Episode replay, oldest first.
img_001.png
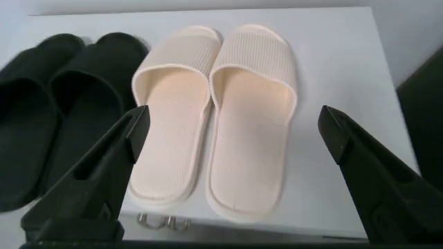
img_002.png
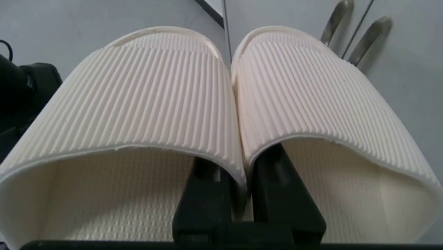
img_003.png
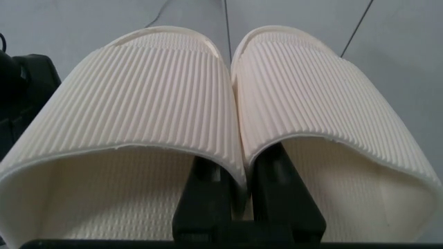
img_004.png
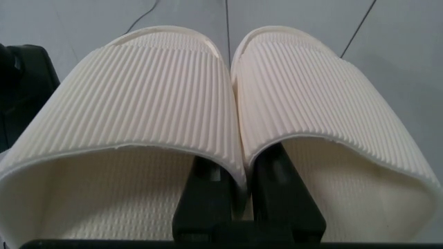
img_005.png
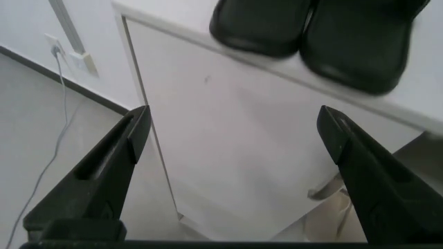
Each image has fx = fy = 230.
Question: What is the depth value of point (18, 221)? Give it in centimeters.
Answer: I'd estimate 72.7 cm.

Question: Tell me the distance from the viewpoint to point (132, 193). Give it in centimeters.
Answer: About 78.5 cm.

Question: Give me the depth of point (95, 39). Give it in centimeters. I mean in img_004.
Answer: It's 92.5 cm away.

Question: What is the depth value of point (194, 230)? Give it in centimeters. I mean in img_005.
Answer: 72.1 cm from the camera.

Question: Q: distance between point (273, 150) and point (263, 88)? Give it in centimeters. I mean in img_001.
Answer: 8.9 cm

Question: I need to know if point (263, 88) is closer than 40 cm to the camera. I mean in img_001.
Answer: yes

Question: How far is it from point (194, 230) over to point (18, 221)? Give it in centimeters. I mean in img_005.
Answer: It comes to 57.1 cm.

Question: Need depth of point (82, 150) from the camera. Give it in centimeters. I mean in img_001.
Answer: That's 32.3 cm.

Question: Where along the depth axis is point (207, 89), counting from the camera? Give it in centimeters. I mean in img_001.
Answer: That's 31.3 cm.

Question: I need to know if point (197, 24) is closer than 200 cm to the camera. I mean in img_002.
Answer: yes

